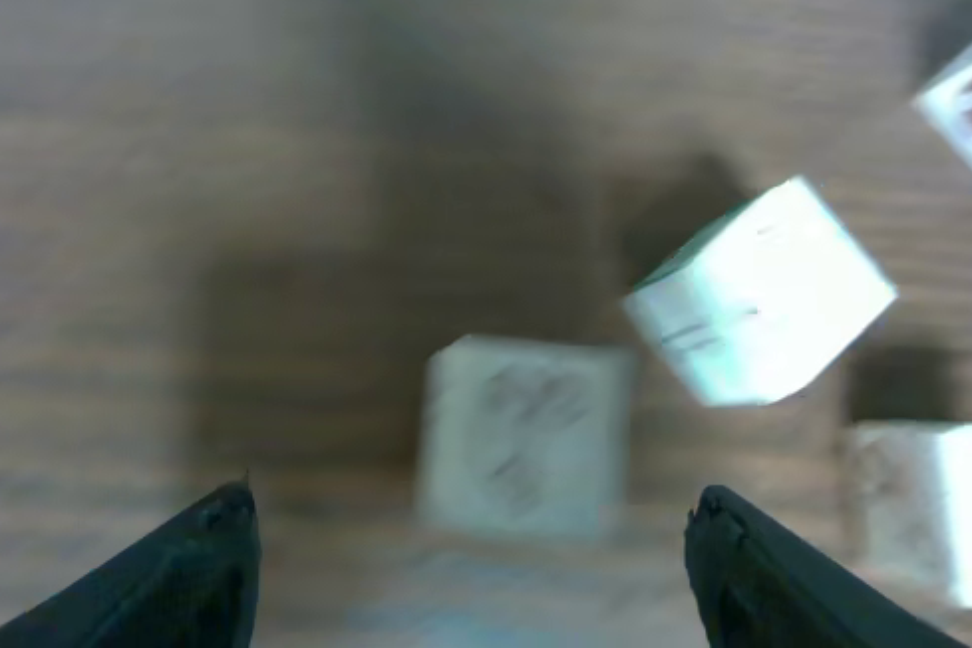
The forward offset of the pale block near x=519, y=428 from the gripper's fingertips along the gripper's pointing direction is 17 millimetres.
